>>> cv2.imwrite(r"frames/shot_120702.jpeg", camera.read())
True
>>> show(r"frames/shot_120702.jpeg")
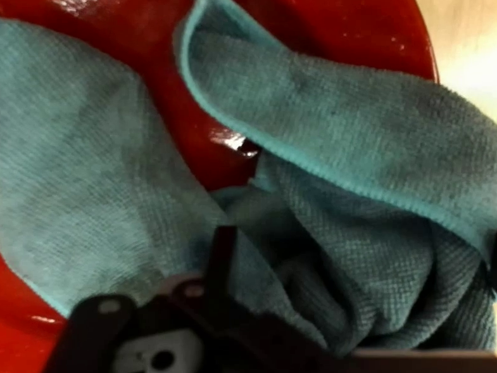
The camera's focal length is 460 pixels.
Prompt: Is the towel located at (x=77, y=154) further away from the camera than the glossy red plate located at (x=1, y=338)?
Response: No

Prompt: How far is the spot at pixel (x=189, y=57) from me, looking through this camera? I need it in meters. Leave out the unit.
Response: 0.166

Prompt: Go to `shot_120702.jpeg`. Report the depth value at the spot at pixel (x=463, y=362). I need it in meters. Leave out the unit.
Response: 0.090

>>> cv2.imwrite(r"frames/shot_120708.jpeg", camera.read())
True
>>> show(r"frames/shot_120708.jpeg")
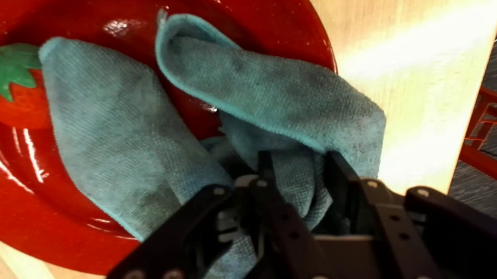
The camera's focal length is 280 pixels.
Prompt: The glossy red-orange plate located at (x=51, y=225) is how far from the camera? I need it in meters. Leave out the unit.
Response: 0.220

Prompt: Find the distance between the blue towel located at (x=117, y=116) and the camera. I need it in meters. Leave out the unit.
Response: 0.163

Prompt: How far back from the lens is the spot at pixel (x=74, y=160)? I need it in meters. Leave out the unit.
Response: 0.167

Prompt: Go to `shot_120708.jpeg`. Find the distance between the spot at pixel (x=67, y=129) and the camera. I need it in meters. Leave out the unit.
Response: 0.158

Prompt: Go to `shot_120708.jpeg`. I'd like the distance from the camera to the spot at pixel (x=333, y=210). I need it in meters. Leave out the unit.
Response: 0.168

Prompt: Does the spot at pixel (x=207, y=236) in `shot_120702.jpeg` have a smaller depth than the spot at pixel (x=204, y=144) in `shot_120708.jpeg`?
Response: Yes

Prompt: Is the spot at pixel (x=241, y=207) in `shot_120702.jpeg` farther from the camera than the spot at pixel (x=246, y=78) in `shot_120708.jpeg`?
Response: Yes

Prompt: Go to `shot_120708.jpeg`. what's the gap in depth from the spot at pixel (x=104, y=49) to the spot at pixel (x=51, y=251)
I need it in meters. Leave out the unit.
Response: 0.074

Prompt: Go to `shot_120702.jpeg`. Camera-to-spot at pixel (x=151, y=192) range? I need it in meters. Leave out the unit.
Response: 0.169

